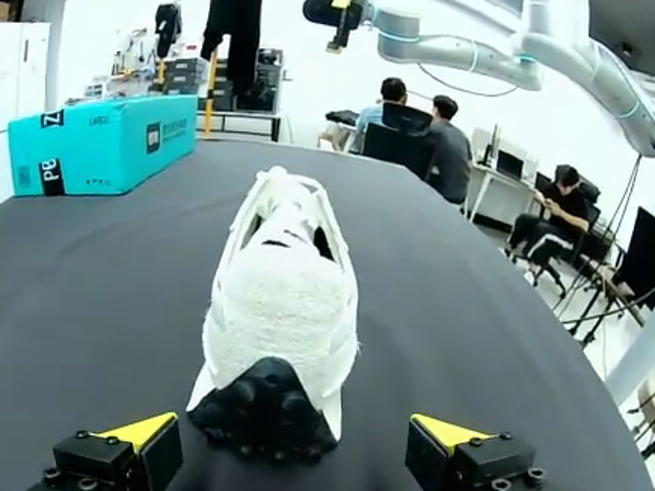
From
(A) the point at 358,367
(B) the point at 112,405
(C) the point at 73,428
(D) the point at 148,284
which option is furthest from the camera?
(D) the point at 148,284

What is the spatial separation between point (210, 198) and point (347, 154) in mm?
700

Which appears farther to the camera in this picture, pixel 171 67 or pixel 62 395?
pixel 171 67

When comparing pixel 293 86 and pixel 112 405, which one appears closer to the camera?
pixel 112 405

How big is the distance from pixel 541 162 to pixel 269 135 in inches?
129.73

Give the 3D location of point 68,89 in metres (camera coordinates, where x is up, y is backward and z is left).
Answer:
(1.853, -2.273, 2.640)

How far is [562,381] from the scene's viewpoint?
0.831 ft

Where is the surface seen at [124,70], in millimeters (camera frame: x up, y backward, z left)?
(2068, -2614, 2116)

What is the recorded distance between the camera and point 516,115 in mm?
3083

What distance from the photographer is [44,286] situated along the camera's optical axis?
0.714ft

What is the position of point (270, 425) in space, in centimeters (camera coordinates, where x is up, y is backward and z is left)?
(-7.9, -12.4, 2.4)

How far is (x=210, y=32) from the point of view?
5.494 feet

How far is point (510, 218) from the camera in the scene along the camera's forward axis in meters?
3.587

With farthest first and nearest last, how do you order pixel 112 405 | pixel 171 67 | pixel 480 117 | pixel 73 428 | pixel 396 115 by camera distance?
pixel 480 117
pixel 171 67
pixel 396 115
pixel 112 405
pixel 73 428

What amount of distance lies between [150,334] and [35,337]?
0.105m

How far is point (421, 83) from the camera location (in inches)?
116.08

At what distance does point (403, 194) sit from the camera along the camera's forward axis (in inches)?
28.88

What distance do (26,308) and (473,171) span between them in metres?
3.496

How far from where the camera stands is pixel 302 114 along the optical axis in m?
3.033

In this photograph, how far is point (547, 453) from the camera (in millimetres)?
170

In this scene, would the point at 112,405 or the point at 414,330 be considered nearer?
the point at 112,405

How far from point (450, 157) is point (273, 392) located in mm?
2376

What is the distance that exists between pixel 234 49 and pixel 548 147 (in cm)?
367.5
